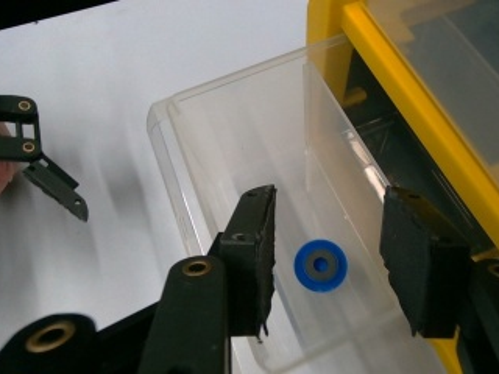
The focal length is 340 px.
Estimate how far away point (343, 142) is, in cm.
16.2
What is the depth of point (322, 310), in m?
0.206
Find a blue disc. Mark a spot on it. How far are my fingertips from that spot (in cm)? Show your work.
Where the fingertips would meet: at (322, 206), depth ≈ 11.2 cm
Blue disc: at (320, 261), depth ≈ 19.2 cm
Forward = object depth - fingertip depth = 19.2 - 11.2 = 8.0 cm
Right of the fingertips ≈ 0.5 cm
Down from the fingertips ≈ 3.6 cm
Distance = sqrt(forward^2 + right^2 + down^2) = sqrt(8.0^2 + 0.5^2 + 3.6^2) = 8.8 cm
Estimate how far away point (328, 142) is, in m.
0.187
